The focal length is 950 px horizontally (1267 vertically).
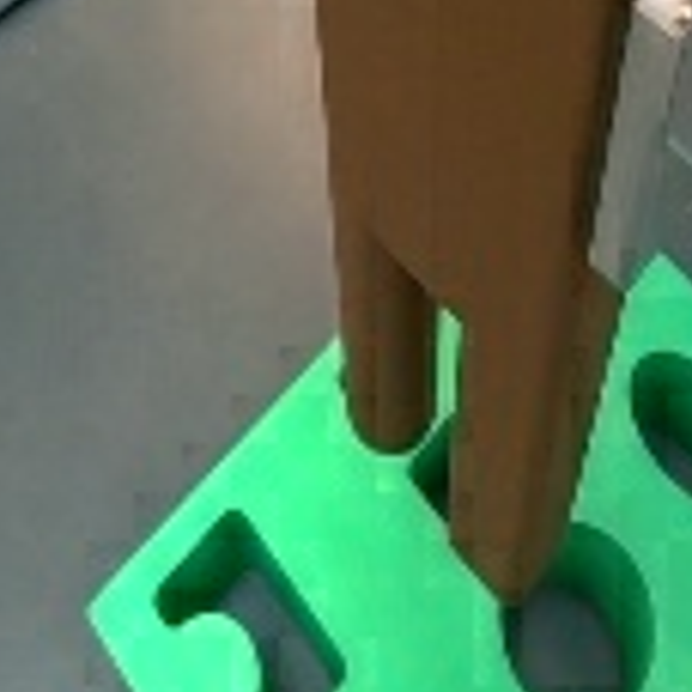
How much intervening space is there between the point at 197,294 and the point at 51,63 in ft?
0.44

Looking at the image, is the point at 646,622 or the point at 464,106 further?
the point at 646,622

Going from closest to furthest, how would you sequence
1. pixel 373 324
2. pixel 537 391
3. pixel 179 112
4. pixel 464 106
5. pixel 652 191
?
pixel 652 191, pixel 464 106, pixel 537 391, pixel 373 324, pixel 179 112

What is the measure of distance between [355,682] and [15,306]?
0.21m

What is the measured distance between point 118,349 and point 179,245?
46mm

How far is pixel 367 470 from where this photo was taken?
13.69 inches

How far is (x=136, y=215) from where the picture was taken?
0.45m

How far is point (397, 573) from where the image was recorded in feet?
1.09

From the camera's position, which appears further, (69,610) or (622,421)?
(69,610)

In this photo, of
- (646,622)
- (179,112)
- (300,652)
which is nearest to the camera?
(646,622)

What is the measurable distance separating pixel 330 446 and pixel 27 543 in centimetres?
13.3

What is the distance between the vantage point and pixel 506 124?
13.2cm

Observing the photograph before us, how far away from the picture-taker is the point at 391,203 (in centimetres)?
17.0

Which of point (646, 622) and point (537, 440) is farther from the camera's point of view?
point (646, 622)

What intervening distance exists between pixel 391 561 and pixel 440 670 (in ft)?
0.11

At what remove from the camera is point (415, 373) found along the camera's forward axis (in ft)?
0.72

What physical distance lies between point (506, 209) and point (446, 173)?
0.043 ft

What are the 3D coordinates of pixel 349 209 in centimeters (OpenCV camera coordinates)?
(0.1, -2.0, 18.4)

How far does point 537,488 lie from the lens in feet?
0.61

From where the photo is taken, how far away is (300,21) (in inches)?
19.28

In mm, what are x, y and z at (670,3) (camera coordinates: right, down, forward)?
(37, -29, 102)

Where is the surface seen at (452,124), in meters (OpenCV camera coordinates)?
(0.016, -0.026, 0.143)

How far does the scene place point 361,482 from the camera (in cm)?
34.6
